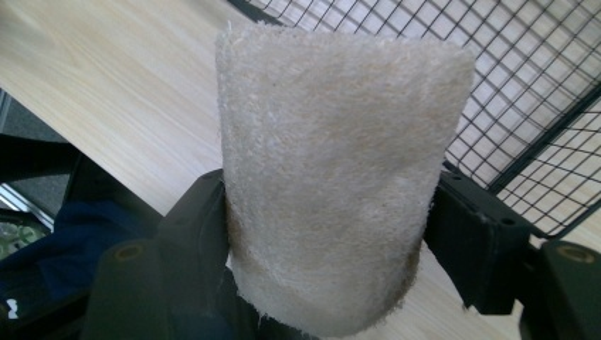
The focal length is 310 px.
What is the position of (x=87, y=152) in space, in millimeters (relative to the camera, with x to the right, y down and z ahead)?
(-204, -17, 293)

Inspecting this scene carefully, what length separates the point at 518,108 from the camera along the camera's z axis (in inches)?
8.18

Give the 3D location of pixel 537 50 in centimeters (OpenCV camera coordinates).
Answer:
(15.4, -7.8, 19.8)

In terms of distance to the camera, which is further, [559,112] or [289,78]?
[559,112]

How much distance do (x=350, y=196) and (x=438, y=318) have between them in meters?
0.247

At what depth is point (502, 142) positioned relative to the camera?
21.4 cm

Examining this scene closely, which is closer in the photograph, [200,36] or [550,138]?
[550,138]

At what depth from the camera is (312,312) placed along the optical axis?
3.14 inches

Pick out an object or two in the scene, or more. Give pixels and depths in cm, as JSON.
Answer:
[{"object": "loofah sponge", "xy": [333, 177], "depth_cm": 6.1}]

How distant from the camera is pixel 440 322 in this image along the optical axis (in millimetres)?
254

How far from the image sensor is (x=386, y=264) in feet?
0.246

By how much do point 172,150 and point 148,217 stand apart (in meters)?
0.132

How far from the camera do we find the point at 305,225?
0.068 metres

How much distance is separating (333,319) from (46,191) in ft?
4.743

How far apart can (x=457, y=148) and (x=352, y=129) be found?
196mm

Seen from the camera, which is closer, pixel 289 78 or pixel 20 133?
pixel 289 78

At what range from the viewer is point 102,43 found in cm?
26.7

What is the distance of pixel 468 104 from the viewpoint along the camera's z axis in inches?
8.43
